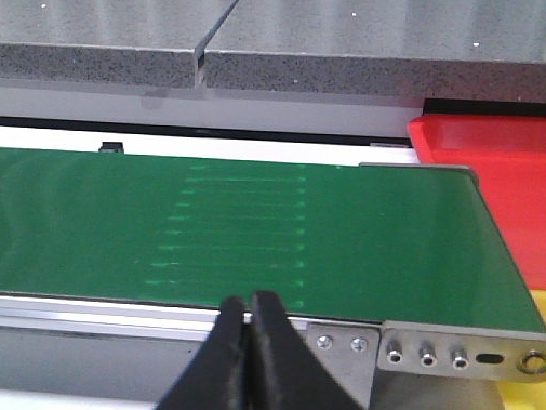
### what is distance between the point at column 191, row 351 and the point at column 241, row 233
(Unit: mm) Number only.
72

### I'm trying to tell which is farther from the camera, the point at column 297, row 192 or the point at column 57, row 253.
point at column 297, row 192

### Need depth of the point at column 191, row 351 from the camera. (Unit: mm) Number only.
269

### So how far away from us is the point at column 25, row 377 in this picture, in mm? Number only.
292

